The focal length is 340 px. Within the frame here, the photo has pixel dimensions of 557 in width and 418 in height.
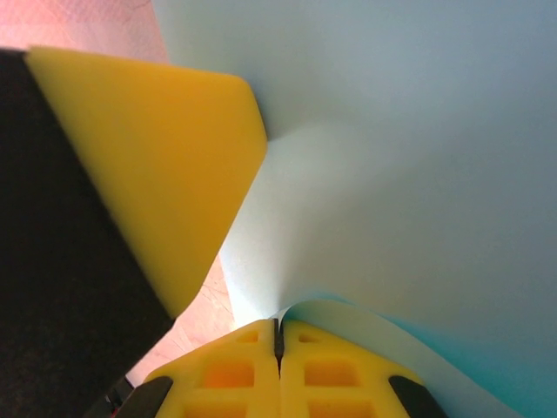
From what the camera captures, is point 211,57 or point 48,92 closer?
point 48,92

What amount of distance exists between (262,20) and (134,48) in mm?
48

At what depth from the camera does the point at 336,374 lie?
0.234 feet

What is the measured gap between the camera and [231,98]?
58 mm

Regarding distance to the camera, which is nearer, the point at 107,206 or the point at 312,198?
the point at 107,206

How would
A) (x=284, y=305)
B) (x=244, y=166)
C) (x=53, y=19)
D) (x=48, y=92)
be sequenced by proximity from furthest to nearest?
(x=53, y=19), (x=284, y=305), (x=244, y=166), (x=48, y=92)

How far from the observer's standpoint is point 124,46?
0.310 feet

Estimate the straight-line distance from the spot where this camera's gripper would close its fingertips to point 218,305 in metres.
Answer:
0.033

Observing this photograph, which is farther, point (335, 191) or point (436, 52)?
point (335, 191)

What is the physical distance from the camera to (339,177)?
0.063 metres

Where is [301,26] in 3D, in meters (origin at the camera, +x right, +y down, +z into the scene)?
(0.004, -0.030, 0.056)

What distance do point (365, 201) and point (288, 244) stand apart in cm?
2.5

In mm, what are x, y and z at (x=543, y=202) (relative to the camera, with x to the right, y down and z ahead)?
(34, -1, 43)

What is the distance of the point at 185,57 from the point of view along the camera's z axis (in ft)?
0.259

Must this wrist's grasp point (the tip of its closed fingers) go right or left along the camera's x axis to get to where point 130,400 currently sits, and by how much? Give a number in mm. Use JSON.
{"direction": "left", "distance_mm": 26}

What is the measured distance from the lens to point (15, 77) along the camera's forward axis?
0.031 m

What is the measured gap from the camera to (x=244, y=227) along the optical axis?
0.295ft

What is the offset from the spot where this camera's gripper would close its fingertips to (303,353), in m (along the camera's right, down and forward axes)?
(0.005, -0.005, -0.021)

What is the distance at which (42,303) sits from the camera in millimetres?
37

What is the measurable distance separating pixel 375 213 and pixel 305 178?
1.6 cm

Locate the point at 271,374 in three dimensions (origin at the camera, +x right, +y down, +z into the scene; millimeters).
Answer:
(0, 31, 64)

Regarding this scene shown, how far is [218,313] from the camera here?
121mm

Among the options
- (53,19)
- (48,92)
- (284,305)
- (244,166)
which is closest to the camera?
(48,92)

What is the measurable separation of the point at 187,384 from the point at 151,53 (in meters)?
0.078

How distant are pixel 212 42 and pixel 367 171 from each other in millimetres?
42

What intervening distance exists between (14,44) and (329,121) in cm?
17.2

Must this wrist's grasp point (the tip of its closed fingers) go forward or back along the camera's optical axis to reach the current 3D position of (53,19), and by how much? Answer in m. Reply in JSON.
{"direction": "forward", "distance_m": 0.026}
